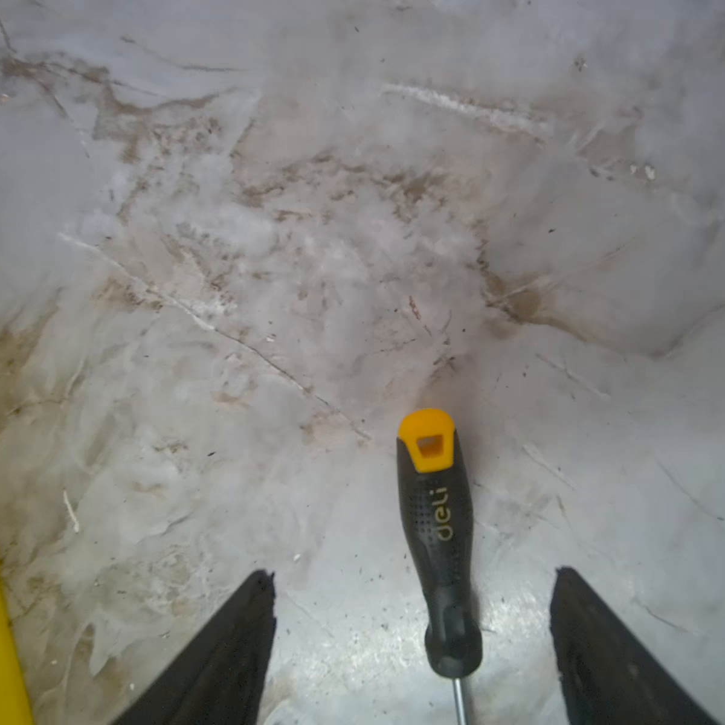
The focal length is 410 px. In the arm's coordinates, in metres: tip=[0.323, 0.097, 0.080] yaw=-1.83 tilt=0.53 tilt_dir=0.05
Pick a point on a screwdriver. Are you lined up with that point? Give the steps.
Screwdriver: at (432, 472)
Where the gripper would land: (430, 525)
Error right in the picture ≈ 0.001 m
Error up in the picture ≈ 0.016 m
Picture right, in the arm's axes = (cos(yaw), sin(yaw)) = (cos(-1.83), sin(-1.83)) = (-0.256, -0.967)
Picture up, in the arm's axes = (-sin(yaw), cos(yaw)) = (0.967, -0.256)
Move = error right × picture right + error up × picture up = 0.001 × (-0.256, -0.967) + 0.016 × (0.967, -0.256) = (0.015, -0.005) m
Goal = tip + move = (0.323, 0.097) + (0.015, -0.005) = (0.338, 0.092) m
Distance to move = √(0.015² + (-0.005)²) = 0.016 m
Lined up (within 0.02 m)? 0.016 < 0.02, so yes
